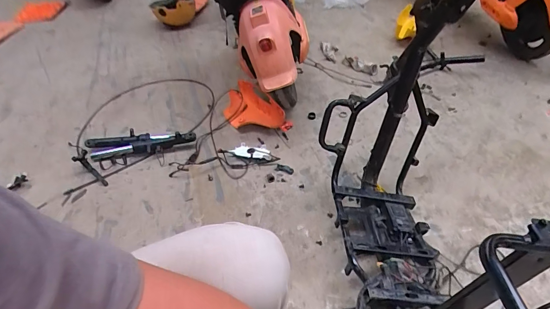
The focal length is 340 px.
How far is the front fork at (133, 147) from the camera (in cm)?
118.4
